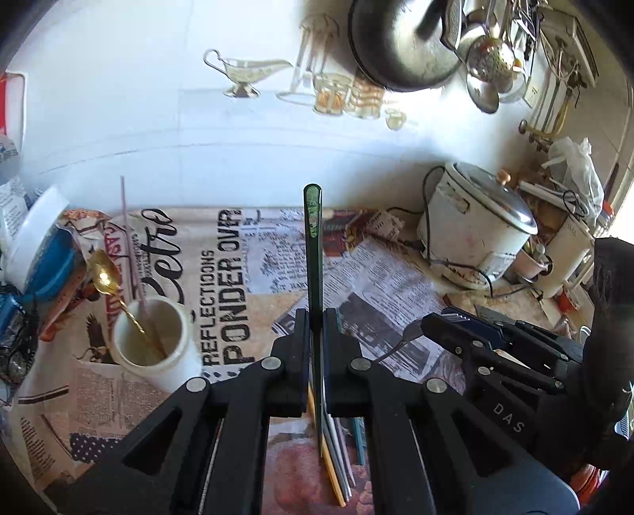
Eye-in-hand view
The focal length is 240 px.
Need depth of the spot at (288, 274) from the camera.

41 centimeters

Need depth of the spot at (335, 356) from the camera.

8 centimeters

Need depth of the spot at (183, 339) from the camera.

19 centimeters

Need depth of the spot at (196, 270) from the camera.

37 centimeters

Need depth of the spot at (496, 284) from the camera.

52 centimeters

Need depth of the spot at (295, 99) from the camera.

33 centimeters

